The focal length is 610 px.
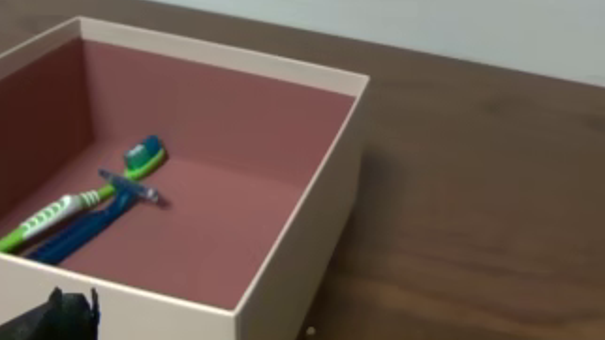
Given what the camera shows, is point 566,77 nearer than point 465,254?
No

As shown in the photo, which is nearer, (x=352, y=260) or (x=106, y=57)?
(x=352, y=260)

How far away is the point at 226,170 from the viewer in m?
0.41

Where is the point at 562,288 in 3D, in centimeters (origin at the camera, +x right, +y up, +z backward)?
(15.0, -6.9, -33.8)

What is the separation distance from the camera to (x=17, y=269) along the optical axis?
0.22 m

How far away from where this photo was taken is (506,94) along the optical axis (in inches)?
20.83

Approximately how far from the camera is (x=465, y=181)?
0.42m

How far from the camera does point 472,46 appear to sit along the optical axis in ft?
1.88

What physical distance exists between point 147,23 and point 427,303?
41.9 centimetres

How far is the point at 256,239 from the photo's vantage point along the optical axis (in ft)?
1.19

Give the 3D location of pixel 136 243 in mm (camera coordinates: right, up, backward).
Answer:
(-90, -40, -360)

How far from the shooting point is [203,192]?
399mm

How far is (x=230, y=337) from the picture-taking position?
20.4cm

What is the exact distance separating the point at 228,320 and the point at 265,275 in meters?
0.03

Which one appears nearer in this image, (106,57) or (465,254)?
(465,254)

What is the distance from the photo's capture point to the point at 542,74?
0.56 meters

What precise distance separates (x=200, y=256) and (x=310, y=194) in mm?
112

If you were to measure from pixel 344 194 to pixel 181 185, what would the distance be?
0.370 feet

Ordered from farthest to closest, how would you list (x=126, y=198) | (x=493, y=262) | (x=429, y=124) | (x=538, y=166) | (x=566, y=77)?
(x=566, y=77)
(x=429, y=124)
(x=538, y=166)
(x=126, y=198)
(x=493, y=262)

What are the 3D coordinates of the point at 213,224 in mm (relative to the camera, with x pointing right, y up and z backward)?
(-51, -31, -374)

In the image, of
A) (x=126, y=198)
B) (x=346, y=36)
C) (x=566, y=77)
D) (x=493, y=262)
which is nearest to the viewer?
(x=493, y=262)

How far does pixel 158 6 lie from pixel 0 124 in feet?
1.11

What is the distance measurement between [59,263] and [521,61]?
17.00 inches
